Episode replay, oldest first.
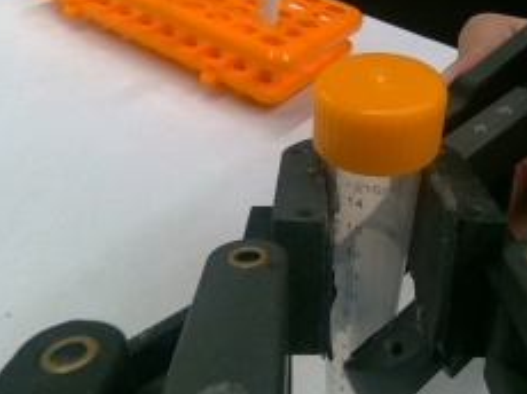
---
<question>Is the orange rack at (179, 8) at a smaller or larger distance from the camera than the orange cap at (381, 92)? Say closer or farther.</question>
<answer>Farther.</answer>
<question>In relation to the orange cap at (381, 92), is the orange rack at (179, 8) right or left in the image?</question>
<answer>Left.</answer>
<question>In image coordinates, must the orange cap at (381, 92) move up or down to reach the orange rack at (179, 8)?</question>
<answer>Up.</answer>
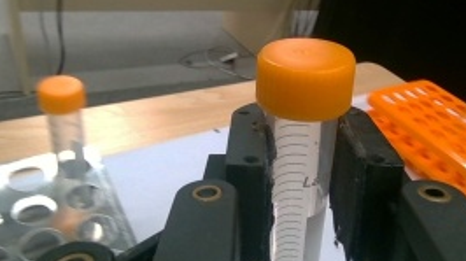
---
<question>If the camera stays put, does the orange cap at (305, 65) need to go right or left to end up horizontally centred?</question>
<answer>Left.</answer>
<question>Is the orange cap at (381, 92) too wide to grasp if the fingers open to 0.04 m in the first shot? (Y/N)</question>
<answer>N.</answer>
